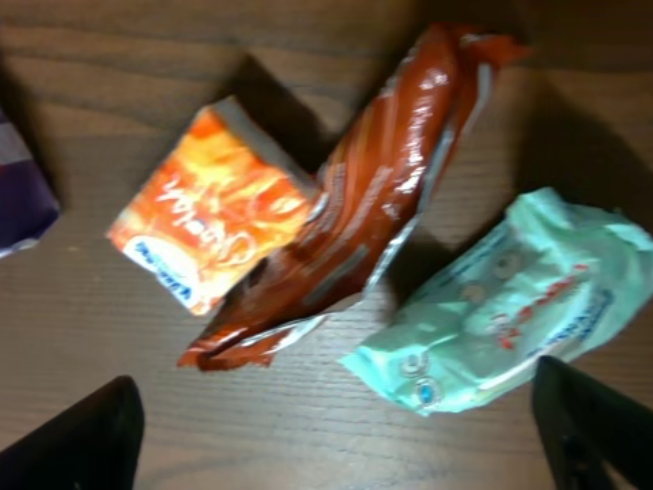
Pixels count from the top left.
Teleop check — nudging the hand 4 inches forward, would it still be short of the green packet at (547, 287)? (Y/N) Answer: N
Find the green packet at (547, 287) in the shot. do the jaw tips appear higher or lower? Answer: Lower
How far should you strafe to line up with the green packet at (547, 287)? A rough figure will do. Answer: Right 3 inches
